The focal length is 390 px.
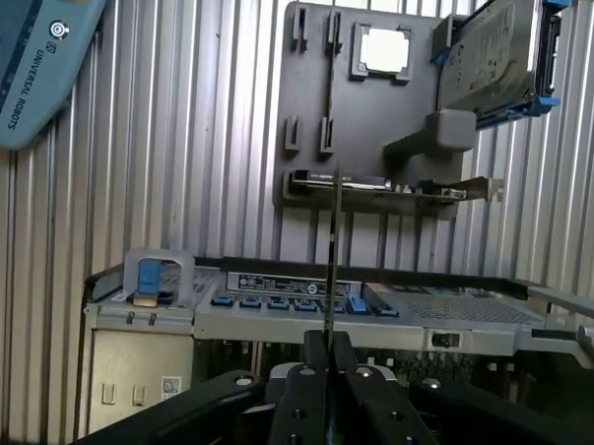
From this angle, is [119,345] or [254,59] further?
[254,59]

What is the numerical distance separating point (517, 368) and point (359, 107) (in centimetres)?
33.7

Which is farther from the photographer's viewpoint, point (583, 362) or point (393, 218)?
point (393, 218)

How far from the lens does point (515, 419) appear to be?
0.273 ft

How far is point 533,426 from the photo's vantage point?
0.080m

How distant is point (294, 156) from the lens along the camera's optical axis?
0.415 meters

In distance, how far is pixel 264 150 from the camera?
0.418 meters

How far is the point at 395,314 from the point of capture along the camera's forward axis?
0.288 m

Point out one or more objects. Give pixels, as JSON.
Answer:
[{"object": "ram", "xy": [331, 255]}]

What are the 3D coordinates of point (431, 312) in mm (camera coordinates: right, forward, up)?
(108, 310, -72)

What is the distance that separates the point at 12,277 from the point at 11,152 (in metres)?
0.131

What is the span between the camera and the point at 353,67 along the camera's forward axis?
40.4cm

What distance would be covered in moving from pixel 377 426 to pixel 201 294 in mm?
243

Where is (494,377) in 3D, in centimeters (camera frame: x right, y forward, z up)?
(22.2, 43.1, -17.5)

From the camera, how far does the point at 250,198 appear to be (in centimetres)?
41.9

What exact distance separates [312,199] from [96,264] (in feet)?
0.785

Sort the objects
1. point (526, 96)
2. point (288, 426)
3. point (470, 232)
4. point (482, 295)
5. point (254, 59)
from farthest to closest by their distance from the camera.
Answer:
point (470, 232), point (254, 59), point (482, 295), point (526, 96), point (288, 426)

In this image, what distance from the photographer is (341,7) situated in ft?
1.357
